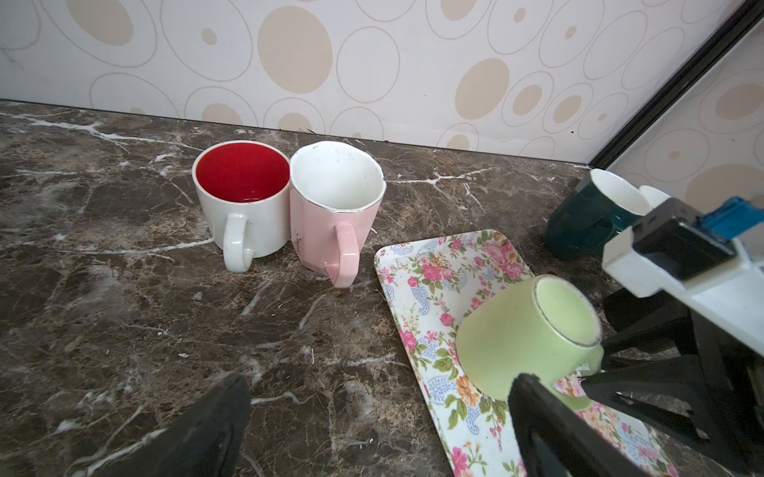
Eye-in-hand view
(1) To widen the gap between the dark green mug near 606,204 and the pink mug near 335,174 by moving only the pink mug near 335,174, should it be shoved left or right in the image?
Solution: left
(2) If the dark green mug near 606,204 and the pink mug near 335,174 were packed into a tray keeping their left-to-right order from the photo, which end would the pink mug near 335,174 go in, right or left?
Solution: left
